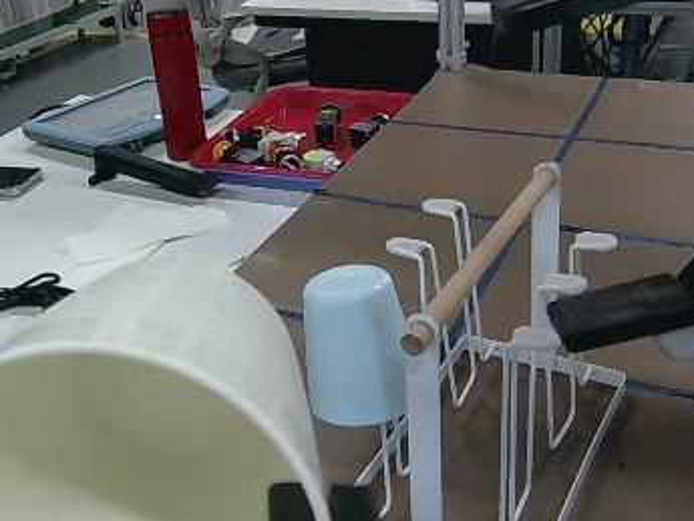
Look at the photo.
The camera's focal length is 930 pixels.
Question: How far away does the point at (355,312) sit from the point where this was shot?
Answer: 57 cm or so.

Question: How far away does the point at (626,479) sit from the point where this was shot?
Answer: 66 cm or so.

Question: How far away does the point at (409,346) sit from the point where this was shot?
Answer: 51 cm or so.

